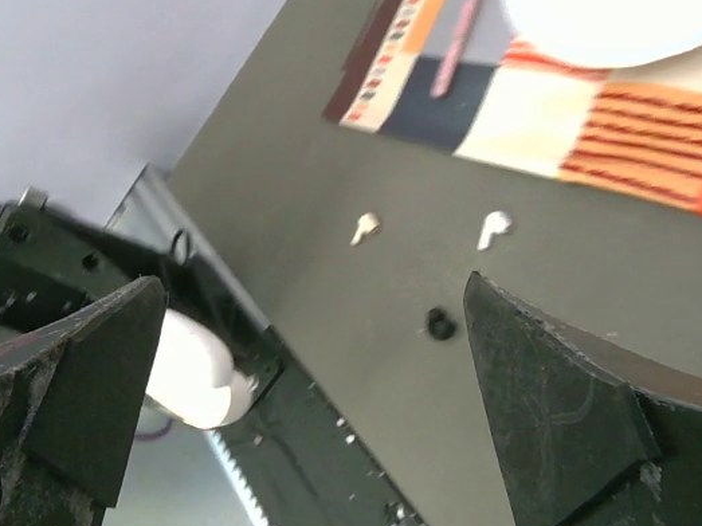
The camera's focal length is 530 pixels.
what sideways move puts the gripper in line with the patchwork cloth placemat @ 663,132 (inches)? 9.5in right
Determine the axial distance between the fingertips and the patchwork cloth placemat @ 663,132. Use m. Roughly 0.199m
